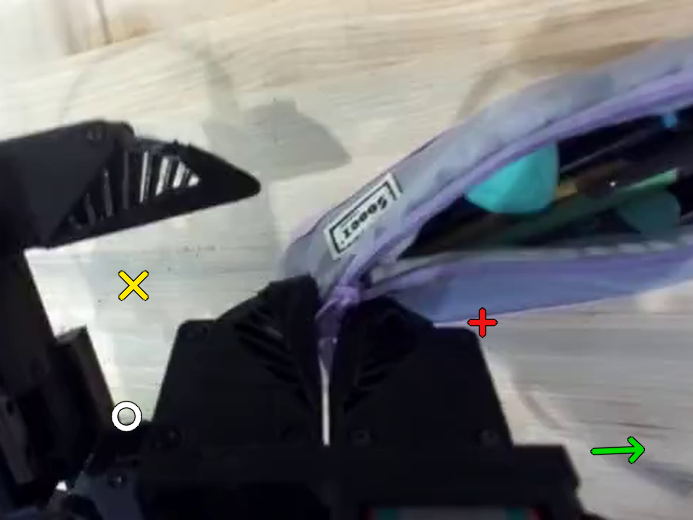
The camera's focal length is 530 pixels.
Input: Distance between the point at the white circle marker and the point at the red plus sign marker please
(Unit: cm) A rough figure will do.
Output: About 30 cm.
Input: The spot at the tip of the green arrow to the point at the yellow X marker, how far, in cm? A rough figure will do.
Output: About 34 cm.
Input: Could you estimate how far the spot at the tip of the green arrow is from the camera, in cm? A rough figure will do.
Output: About 29 cm.
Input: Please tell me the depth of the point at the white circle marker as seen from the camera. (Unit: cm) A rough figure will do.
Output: About 43 cm.
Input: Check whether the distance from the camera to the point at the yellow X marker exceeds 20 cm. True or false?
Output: True.
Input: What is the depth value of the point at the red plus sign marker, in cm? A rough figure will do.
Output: About 30 cm.
